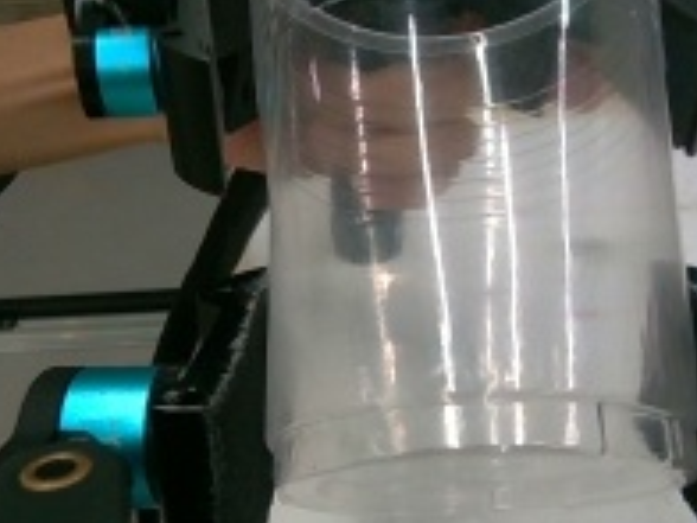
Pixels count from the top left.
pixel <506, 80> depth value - 81 millimeters
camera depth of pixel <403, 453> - 74 millimeters
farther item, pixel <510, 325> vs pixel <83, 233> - pixel <83, 233>
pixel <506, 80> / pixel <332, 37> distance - 20 millimeters
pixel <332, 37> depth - 87 millimeters
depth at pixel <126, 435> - 78 millimeters
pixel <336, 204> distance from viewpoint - 83 millimeters
